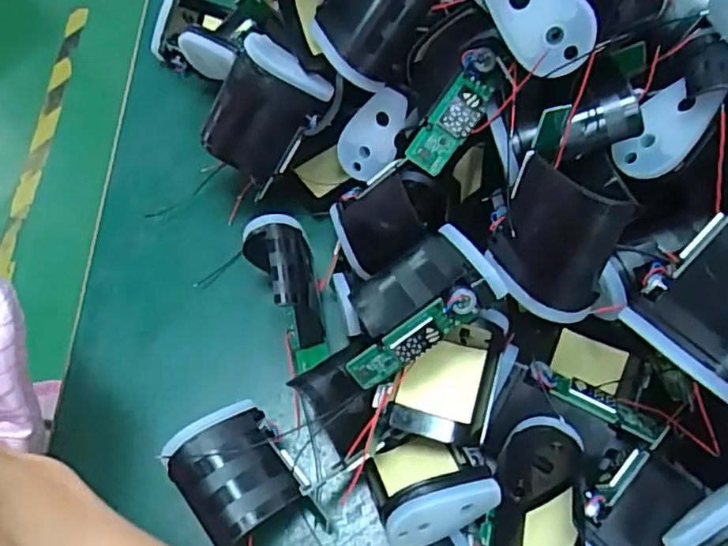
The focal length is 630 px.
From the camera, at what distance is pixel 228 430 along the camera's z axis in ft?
0.71

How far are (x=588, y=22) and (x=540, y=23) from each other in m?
0.01

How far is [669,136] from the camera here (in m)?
0.19

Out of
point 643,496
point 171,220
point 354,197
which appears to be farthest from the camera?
point 171,220

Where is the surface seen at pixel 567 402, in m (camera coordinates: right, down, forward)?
(0.065, 0.041, 0.200)

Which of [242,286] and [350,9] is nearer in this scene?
[350,9]

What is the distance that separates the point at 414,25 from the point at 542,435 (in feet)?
0.45

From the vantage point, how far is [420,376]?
8.25 inches

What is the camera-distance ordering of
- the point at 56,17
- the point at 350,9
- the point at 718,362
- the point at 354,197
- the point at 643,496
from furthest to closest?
the point at 56,17 → the point at 354,197 → the point at 350,9 → the point at 643,496 → the point at 718,362

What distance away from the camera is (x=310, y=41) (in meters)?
0.23

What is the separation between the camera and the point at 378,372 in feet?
0.63

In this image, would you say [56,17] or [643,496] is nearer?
[643,496]

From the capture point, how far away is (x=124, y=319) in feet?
0.82

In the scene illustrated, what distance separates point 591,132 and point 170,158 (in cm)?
18.6

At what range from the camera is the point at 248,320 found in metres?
0.25

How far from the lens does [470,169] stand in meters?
0.24

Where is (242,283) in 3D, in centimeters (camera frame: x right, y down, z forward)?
(-5.0, 0.4, 25.9)

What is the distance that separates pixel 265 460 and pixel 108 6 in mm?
1508

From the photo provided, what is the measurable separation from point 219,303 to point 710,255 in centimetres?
17.4

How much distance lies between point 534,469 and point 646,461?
3.4 cm

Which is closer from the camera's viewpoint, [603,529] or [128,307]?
[603,529]

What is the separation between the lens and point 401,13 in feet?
0.66

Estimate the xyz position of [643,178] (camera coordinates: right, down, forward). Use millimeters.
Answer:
(85, -29, 191)
